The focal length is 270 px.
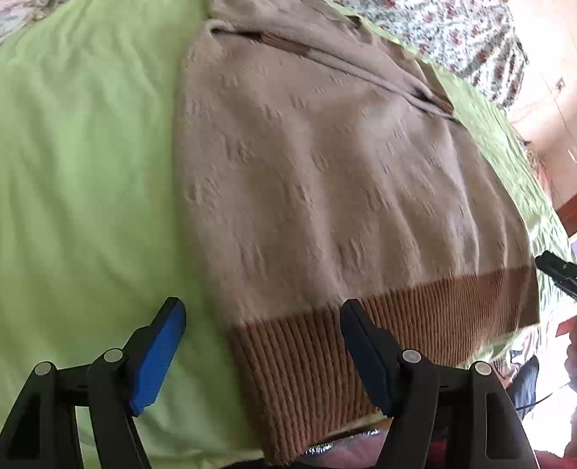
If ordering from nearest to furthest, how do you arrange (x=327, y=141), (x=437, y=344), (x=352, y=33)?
1. (x=437, y=344)
2. (x=327, y=141)
3. (x=352, y=33)

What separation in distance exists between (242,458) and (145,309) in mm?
90

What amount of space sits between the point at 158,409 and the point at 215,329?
48 millimetres

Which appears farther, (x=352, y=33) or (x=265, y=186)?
(x=352, y=33)

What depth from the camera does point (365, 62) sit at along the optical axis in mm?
326

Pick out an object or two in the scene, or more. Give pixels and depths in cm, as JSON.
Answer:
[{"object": "beige knit sweater", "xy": [333, 166], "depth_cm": 18.3}, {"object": "green bedsheet", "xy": [50, 157], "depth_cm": 10.8}]

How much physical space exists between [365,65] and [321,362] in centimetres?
37.7

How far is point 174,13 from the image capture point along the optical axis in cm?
23.3

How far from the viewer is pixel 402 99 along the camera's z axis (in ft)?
1.103

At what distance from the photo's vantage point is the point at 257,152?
0.162m

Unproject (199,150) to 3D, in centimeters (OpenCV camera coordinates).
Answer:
(-5.4, -5.2, 15.3)

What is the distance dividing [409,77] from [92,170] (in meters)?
0.464

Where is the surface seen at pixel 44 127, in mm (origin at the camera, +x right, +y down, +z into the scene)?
(-161, -73, 112)

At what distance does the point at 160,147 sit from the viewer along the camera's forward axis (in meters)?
0.145

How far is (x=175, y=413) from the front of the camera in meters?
0.092

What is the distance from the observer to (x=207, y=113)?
0.549 ft

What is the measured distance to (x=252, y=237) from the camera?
13.7cm

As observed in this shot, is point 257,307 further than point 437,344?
No
